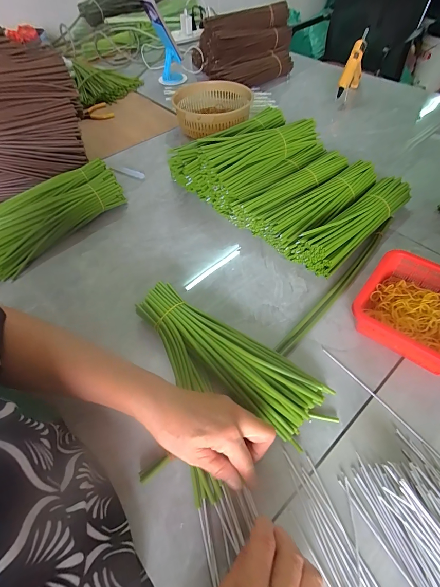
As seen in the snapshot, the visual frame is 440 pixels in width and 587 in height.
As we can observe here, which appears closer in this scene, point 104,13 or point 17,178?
point 17,178

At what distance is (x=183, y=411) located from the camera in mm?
285

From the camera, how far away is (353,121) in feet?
2.693

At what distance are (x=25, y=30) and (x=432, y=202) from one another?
58.05 inches

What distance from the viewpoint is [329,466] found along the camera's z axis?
1.063ft

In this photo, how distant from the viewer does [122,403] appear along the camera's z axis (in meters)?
0.290

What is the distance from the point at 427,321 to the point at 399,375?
82 mm

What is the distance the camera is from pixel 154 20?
3.017ft

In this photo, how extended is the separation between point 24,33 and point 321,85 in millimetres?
1097

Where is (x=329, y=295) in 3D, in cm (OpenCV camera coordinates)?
(17.2, 0.4, 46.1)

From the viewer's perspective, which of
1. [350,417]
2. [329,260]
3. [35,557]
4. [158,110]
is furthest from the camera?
[158,110]

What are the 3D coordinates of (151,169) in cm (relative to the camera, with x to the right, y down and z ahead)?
(-16.4, -29.9, 70.5)

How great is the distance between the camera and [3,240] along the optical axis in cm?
52.0

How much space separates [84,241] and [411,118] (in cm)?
90.0

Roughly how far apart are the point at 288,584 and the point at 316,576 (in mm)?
29

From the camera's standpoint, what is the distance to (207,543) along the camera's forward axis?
290 millimetres

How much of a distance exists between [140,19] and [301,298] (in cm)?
156.0

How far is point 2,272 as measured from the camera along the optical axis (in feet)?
1.655

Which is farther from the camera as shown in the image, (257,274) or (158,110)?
(158,110)

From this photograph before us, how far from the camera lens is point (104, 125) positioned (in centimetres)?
86.9

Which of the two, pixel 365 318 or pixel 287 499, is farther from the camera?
pixel 365 318

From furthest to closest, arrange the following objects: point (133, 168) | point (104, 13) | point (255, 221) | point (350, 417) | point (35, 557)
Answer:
1. point (104, 13)
2. point (133, 168)
3. point (255, 221)
4. point (350, 417)
5. point (35, 557)

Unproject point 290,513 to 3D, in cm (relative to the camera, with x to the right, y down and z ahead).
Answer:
(7.3, 22.7, 30.2)
